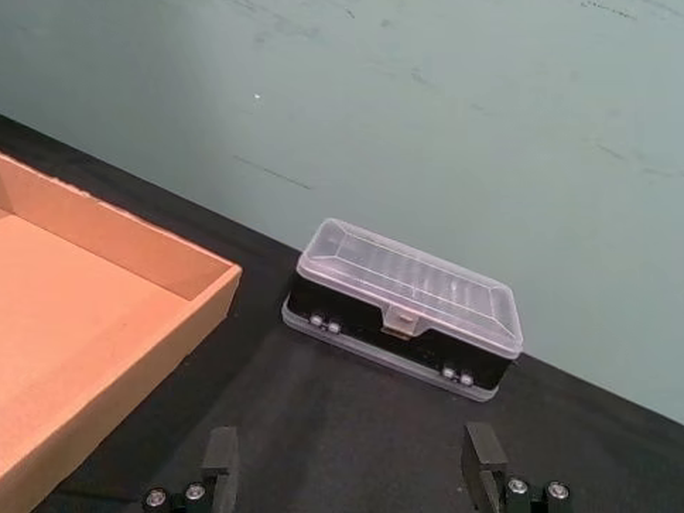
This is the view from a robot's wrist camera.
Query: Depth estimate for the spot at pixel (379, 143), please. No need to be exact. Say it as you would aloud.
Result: twenty-seven inches
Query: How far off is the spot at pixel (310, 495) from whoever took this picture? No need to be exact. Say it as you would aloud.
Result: eleven inches
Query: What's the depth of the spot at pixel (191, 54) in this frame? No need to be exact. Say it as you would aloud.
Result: twenty-nine inches
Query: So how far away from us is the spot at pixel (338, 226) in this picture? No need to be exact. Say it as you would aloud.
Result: seventeen inches
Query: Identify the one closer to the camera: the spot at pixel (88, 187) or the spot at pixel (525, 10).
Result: the spot at pixel (88, 187)
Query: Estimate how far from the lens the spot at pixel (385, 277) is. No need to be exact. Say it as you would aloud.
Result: fifteen inches
